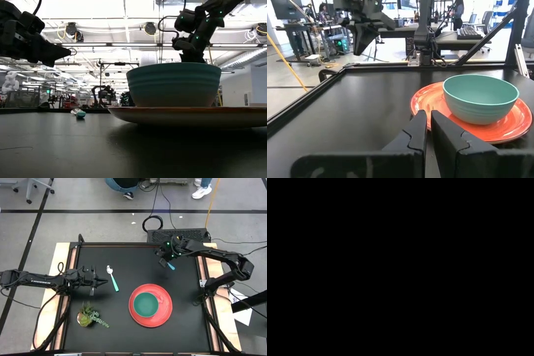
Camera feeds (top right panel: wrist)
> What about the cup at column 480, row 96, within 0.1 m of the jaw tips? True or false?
False.
